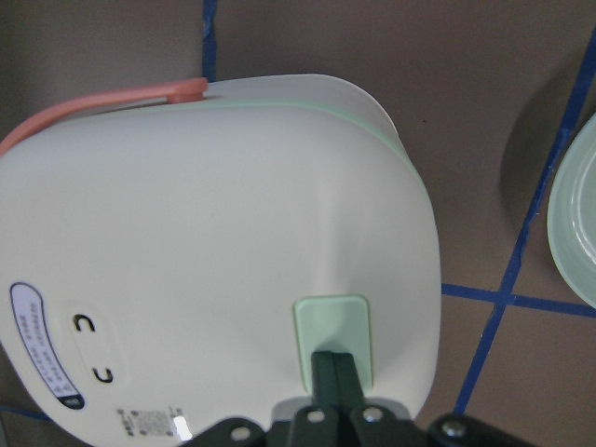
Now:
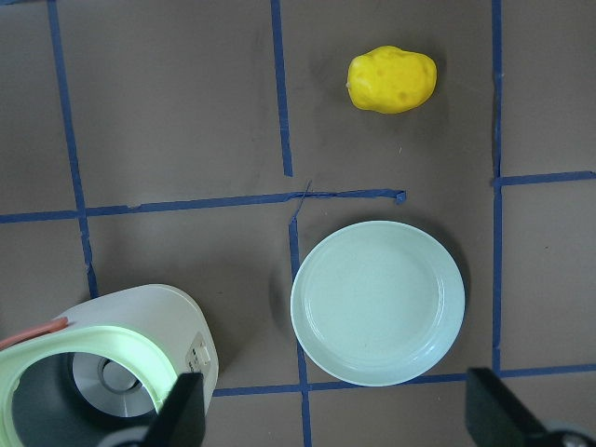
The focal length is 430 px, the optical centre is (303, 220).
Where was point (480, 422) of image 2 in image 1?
on the gripper
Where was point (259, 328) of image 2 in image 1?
[469, 195]
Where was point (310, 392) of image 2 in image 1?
[509, 306]
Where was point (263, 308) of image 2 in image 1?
[488, 164]
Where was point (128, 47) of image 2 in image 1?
out of view
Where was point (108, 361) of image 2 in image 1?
hidden
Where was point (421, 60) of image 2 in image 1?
out of view
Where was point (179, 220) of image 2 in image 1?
out of view
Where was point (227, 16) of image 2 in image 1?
out of view
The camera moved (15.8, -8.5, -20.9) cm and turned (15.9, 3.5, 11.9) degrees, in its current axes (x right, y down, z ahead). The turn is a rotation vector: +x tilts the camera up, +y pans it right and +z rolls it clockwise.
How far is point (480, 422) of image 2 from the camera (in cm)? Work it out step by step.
In image 1: it moves with the camera, so can't triangulate
Estimated depth: about 13.4 cm
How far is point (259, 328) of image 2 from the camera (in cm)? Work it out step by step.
In image 1: (469, 195)
Lens distortion: small
Without the rotation = (469, 195) rotated by (-15.9, -3.5, -11.9) degrees = (445, 283)
Parallax in x = 445 - 259 = 186 px
Pixels from centre = 445 - 303 = 142 px
Depth = (focal length * move right - pixels from centre * move ahead) / parallax = (430 * 15.8 - 142 * (-20.9)) / 186 = (6794 - (-2967.8)) / 186 = 9761.8 / 186 = 52.5 cm
